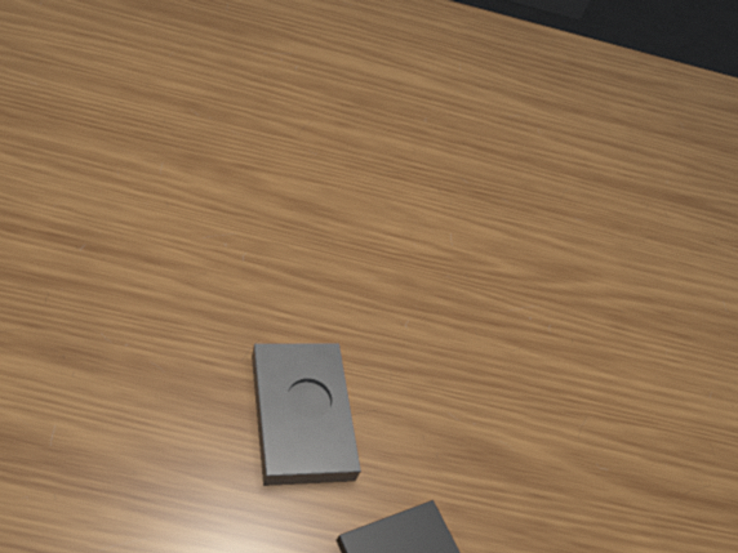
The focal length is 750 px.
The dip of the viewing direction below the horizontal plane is 49°.
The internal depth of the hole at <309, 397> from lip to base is 0.5 centimeters.
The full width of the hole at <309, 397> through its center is 3.0 centimeters.
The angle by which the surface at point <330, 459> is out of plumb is 90°.
